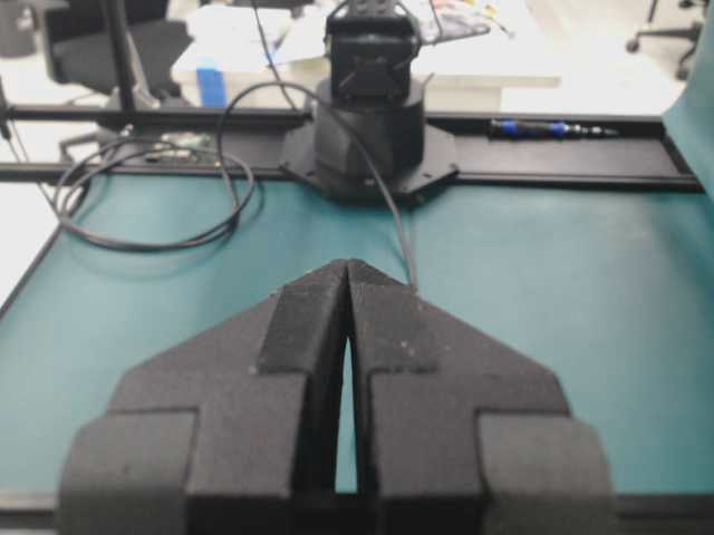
<question>Out of the point at 700,469 and the point at 522,211, which is closer in?</question>
<answer>The point at 700,469.</answer>
<question>Out of the point at 655,98 and the point at 19,468, which is closer in?</question>
<answer>The point at 19,468.</answer>
<question>Out of the point at 701,458 and the point at 468,193, which is closer in?</question>
<answer>The point at 701,458.</answer>
